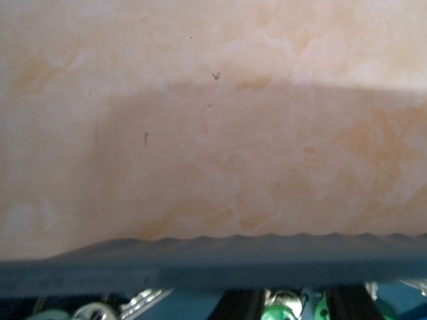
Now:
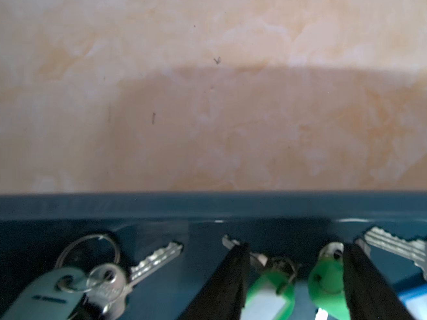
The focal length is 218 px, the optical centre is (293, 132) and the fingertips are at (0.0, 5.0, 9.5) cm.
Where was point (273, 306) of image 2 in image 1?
out of view
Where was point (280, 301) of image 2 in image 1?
out of view
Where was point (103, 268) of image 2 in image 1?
[89, 308]
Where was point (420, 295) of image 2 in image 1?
out of view
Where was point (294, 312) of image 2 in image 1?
out of view
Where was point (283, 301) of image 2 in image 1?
out of view
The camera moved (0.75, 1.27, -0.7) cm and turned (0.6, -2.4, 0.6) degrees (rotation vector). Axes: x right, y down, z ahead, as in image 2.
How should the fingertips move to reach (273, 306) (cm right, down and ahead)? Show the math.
In image 1: out of view, so can't triangulate
Depth by eye ≈ 9.8 cm
Right of the camera ≈ -0.9 cm
Down from the camera ≈ 7.3 cm
From the fingertips = (right, down, depth) - fingertips = (-0.9, 7.3, 9.8) - (0.0, 5.0, 9.5) = (-0.9, 2.3, 0.3) cm
Would the fingertips close on that exact spot? no
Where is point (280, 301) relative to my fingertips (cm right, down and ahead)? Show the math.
In image 1: out of view, so can't triangulate
Depth by eye ≈ 9.9 cm
Right of the camera ≈ -0.6 cm
Down from the camera ≈ 7.2 cm
From the fingertips = (right, down, depth) - fingertips = (-0.6, 7.2, 9.9) - (0.0, 5.0, 9.5) = (-0.6, 2.2, 0.4) cm
Would the fingertips close on that exact spot? no
